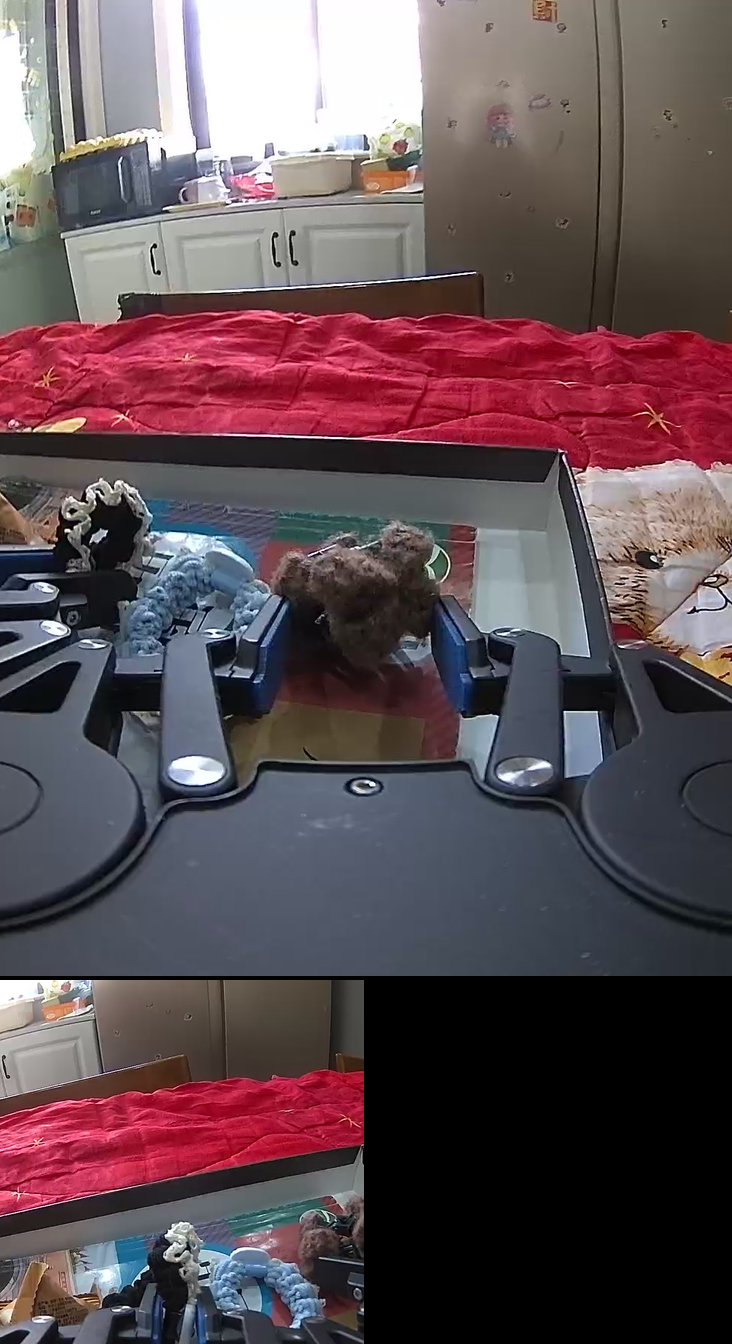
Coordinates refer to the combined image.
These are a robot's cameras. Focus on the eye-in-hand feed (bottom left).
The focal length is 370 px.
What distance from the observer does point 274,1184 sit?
244 mm

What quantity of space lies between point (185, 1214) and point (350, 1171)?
13.1 centimetres

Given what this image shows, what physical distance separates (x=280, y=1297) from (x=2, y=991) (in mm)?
2104

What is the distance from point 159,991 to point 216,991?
20.3 cm

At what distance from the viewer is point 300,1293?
16.4 centimetres

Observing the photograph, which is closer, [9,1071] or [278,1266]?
[278,1266]

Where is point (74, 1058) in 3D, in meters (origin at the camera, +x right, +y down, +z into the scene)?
(-0.472, -0.473, 1.534)

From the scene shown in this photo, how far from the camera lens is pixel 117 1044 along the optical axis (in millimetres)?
1225

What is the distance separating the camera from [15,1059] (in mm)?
1473

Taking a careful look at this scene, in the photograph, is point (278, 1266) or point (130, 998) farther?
point (130, 998)

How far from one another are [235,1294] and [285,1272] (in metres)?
0.029

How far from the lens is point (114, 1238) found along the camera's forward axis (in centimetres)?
22.4

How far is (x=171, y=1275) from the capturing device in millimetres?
135

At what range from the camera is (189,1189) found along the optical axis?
0.231 m

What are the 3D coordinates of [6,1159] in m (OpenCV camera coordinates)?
(-0.179, -0.006, 0.343)

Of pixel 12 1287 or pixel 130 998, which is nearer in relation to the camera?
pixel 12 1287

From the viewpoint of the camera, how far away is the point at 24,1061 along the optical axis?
1.489 m
